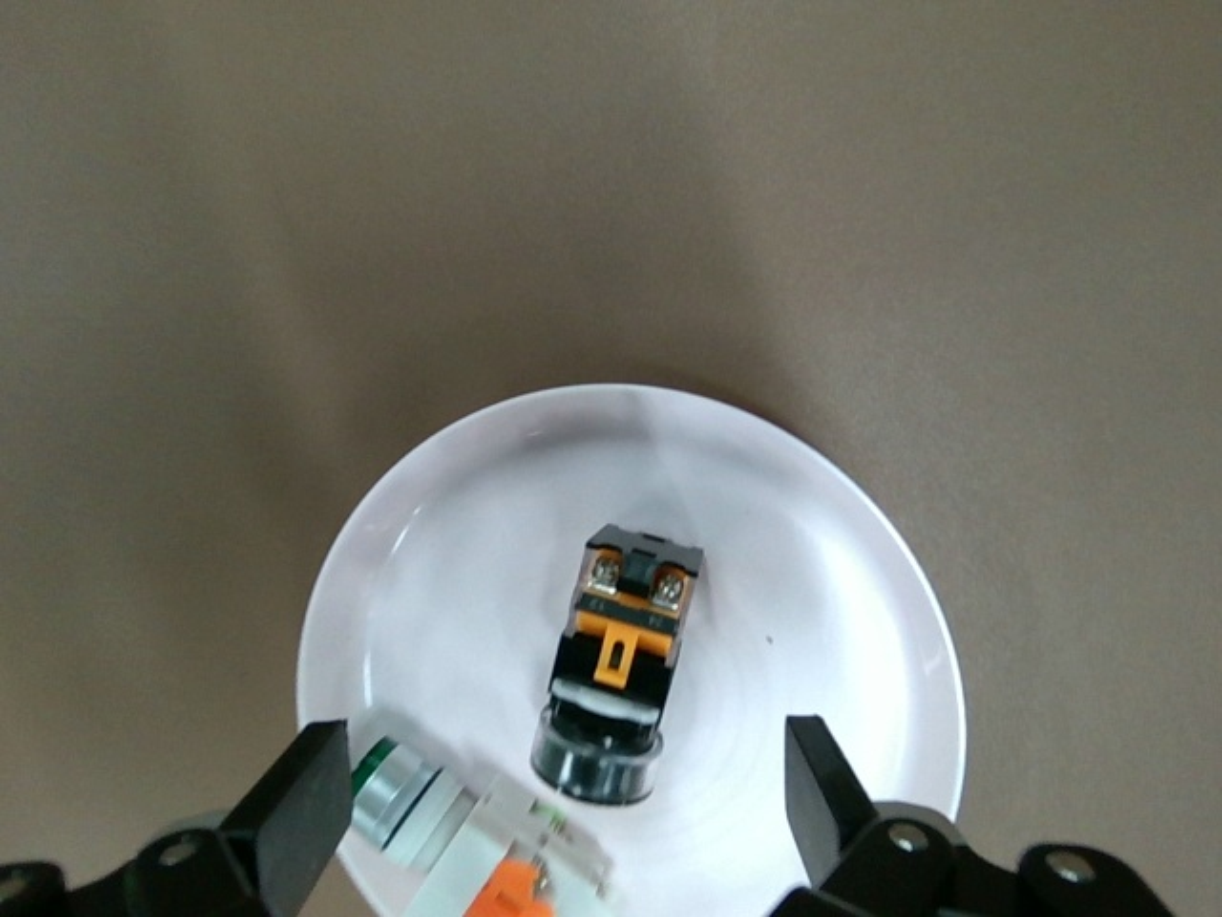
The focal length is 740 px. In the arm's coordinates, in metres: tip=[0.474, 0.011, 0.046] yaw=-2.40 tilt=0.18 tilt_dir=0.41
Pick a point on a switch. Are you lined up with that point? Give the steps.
Switch: at (621, 660)
Where the gripper would land: (580, 706)
Error right in the picture ≈ 0.009 m
Error up in the picture ≈ 0.010 m
Picture right, in the arm's axes = (cos(yaw), sin(yaw)) = (cos(-2.40), sin(-2.40)) = (-0.737, -0.675)
Picture up, in the arm's axes = (-sin(yaw), cos(yaw)) = (0.675, -0.737)
Move = error right × picture right + error up × picture up = 0.009 × (-0.737, -0.675) + 0.010 × (0.675, -0.737) = (0.000, -0.013) m
New position = tip + move = (0.474, 0.011) + (0.000, -0.013) = (0.474, -0.002) m
Length of the move = √(0.000² + (-0.013)²) = 0.013 m
Lined up (within 0.02 m)? 0.013 < 0.02, so yes
